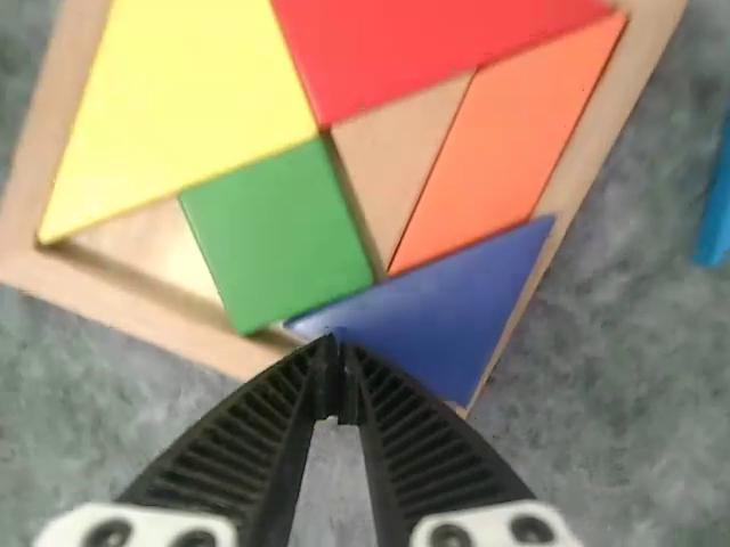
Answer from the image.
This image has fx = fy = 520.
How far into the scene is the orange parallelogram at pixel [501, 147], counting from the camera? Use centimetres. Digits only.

11.7

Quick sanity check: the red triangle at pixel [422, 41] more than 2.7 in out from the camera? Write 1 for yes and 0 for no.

1

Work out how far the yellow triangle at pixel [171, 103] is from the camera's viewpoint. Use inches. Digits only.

4.5

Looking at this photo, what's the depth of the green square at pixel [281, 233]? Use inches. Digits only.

4.7

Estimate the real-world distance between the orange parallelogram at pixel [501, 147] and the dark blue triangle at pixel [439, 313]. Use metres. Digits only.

0.041

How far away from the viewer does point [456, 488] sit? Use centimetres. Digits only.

8.5

